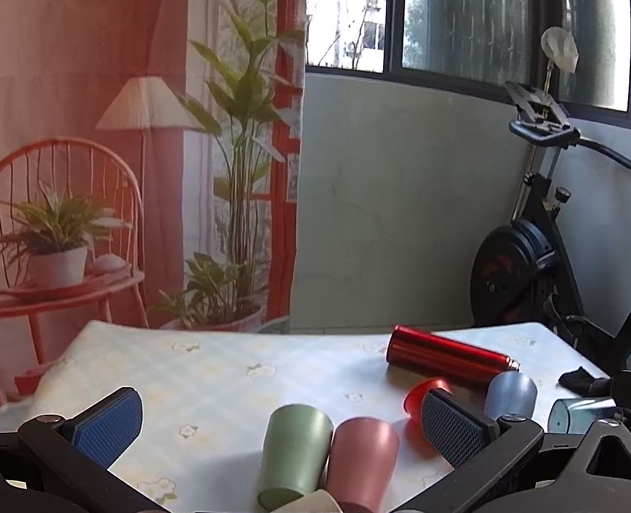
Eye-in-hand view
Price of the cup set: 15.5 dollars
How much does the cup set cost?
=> 15.5 dollars
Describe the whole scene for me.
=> A table with a pale, flower-patterned cloth holds several coloured cups and a shiny red cylinder lying on its side, with dark gripper parts at the bottom of the view. Behind it, a backdrop shows a chair, a lamp and potted plants. An exercise bike stands near the windows on the right.
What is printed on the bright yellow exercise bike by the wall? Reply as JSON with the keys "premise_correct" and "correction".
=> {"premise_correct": false, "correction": "The exercise bike is black, not bright yellow."}
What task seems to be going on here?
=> The robot seems to be picking up or sorting cups on a table.
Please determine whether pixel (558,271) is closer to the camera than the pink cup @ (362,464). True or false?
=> False
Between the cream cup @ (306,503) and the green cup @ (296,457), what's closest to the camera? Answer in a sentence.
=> The cream cup sits closer.
